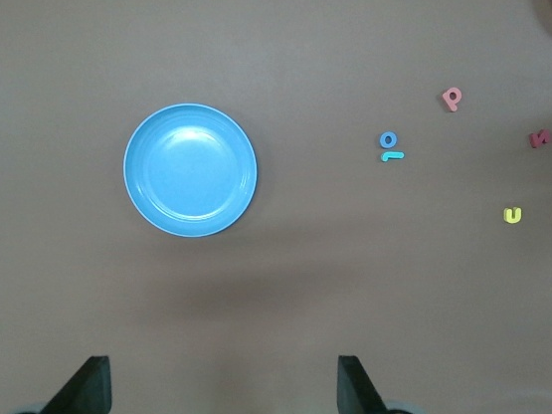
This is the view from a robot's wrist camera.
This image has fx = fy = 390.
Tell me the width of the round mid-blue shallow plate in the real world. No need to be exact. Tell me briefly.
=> 8 inches
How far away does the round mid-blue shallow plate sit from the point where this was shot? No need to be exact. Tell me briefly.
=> The round mid-blue shallow plate sits about 23 inches away.
